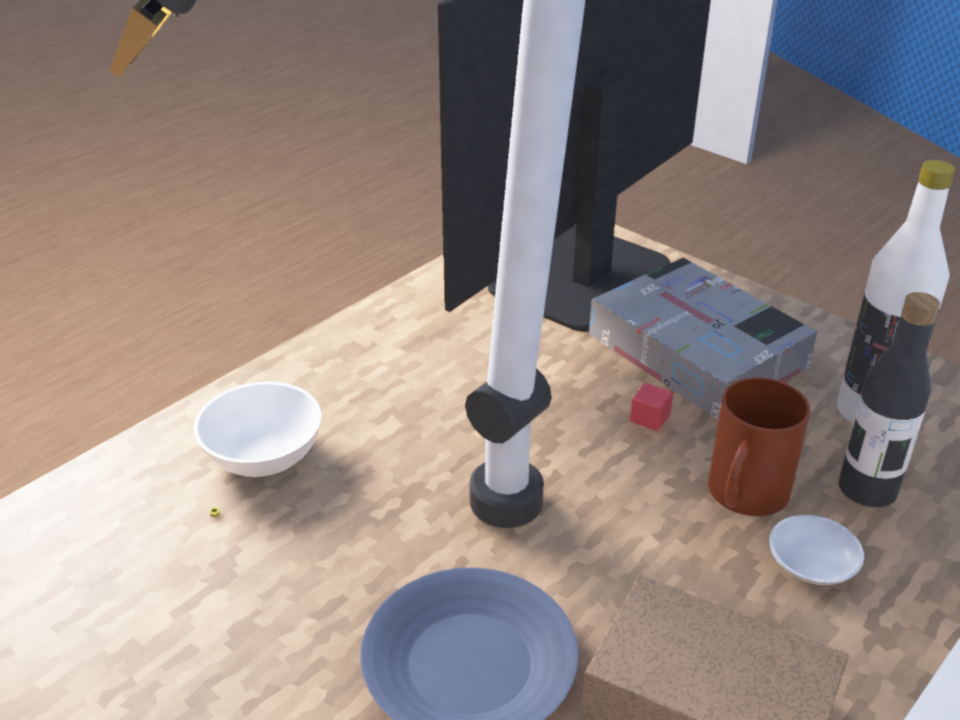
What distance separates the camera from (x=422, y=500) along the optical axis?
1.102 m

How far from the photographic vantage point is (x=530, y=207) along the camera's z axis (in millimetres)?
856

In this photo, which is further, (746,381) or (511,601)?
(746,381)

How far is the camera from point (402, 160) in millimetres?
3693

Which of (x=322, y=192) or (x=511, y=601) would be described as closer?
(x=511, y=601)

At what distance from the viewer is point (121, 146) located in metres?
3.779

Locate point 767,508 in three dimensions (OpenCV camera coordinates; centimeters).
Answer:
(28.8, 14.9, 107.8)

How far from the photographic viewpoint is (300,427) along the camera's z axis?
3.839 ft

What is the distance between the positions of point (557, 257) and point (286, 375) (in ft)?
1.374

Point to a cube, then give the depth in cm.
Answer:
[651,406], 117.3 cm

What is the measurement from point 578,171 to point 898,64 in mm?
3016

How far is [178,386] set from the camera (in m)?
2.678

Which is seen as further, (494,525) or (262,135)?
(262,135)

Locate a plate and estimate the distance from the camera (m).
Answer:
[469, 649], 0.946 m

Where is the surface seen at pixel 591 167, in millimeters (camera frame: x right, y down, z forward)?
(135, -234, 1310)

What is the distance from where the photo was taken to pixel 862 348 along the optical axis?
45.38 inches

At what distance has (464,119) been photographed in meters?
1.097

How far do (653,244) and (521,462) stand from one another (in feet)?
1.903

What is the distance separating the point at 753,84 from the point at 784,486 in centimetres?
271.3
